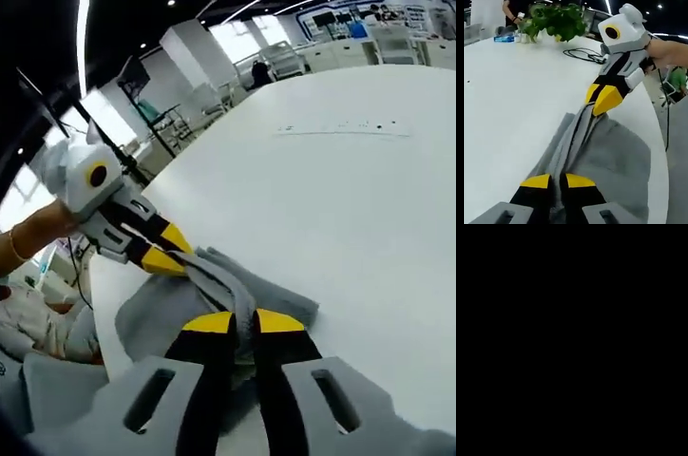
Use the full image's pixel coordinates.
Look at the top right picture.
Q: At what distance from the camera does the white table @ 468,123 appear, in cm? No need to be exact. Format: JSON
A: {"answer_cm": 16}
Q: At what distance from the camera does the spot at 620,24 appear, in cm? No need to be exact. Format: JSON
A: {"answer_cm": 15}
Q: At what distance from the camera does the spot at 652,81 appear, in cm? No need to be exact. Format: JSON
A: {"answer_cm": 373}
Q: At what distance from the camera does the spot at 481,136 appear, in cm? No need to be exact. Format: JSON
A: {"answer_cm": 16}
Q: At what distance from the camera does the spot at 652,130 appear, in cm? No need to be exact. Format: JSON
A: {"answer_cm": 31}
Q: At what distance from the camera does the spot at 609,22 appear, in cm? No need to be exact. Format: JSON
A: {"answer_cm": 16}
